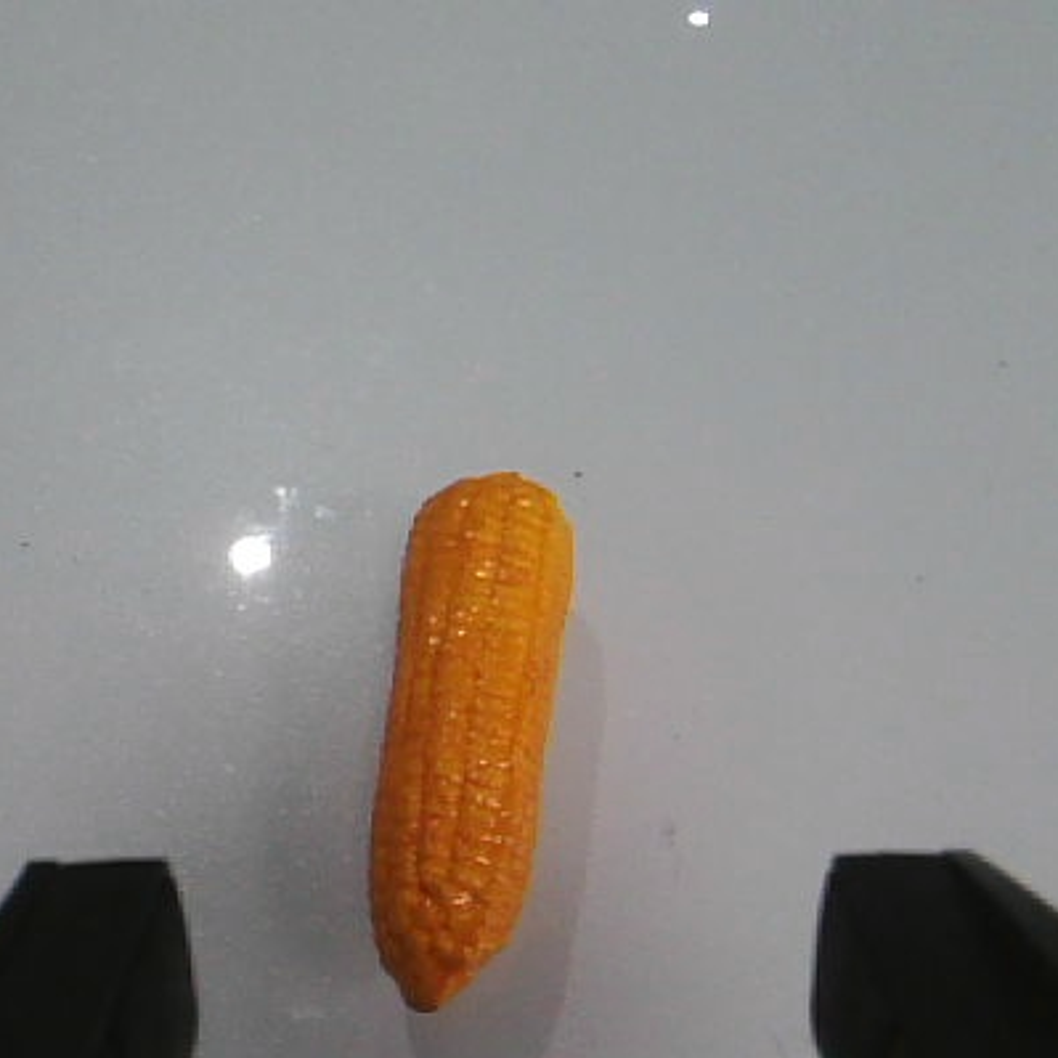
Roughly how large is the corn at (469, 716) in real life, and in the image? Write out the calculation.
Actual size ≈ 13.2 cm
Endpoints: (433, 1008), (500, 474)
Size in the image = √((500 − 433)² + (1008 − 474)²) = 538 px
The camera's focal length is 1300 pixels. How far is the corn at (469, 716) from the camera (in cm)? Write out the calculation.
Depth = focal length × actual size / size in the image = 1300 × 13.2 / 538 = 31.9 cm
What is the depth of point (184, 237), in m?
0.436
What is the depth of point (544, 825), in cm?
33.5
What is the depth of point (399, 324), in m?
0.416
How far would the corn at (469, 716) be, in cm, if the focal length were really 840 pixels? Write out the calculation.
Depth = focal length × actual size / size in the image = 840 × 13.2 / 538 = 20.6 cm
